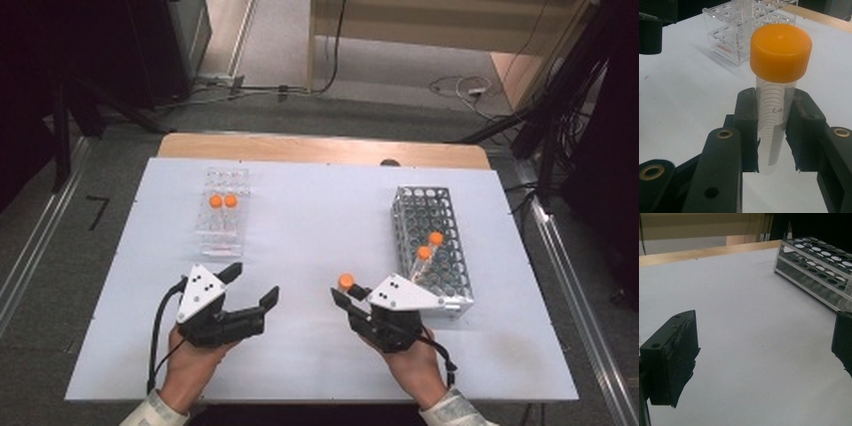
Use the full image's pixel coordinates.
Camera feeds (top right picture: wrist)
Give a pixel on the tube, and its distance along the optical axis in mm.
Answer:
(778,89), 64 mm

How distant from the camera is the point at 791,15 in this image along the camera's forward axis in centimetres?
46.3

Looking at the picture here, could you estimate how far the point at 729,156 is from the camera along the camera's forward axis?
0.06 metres

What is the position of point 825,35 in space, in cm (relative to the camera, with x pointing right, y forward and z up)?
(16.5, 38.4, 14.4)

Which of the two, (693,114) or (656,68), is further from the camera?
(656,68)

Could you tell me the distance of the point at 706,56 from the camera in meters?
0.35

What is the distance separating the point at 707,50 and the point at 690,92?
11.6 cm

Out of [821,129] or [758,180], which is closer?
[821,129]

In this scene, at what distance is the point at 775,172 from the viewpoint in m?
0.19

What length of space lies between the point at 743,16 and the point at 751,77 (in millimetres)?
92

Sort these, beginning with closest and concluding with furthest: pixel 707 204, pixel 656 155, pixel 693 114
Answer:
1. pixel 707 204
2. pixel 656 155
3. pixel 693 114

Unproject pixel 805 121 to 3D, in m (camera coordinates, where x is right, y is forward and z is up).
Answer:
(0.023, 0.072, -0.006)

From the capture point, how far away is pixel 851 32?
0.43 meters

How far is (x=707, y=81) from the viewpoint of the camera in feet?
0.98

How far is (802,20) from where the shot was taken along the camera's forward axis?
17.24 inches

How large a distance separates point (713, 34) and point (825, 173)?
31.1 centimetres

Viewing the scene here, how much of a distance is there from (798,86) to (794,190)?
0.500ft

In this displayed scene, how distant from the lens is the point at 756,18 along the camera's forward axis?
0.988 ft
